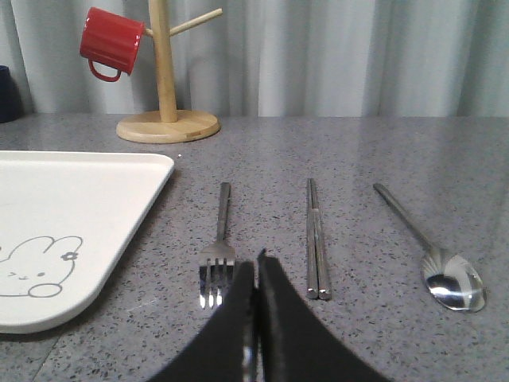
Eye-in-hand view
[request] In this wrist-cam shot, is the spoon located at (x=453, y=282) on the left or the right side of the fingers?
[reply] right
[request] In this wrist-cam shot, is the fork handle located at (x=225, y=186) on the left or the right side of the fingers?
[reply] left
[request] In this wrist-cam shot, is the white plate located at (x=73, y=207) on the left or the right side of the fingers?
[reply] left
[request] Need depth of the spoon located at (x=453, y=282) from the camera. Give it in centimetres.
[reply] 25 centimetres
[request] Looking down the gripper's axis, how far ahead of the tips is the fork handle located at (x=225, y=186)? Give it in centimetres.
[reply] 27 centimetres
[request] Along the approach axis, how far is the white plate located at (x=73, y=207) ahead of the jaws? Give it in centimetres.
[reply] 23 centimetres
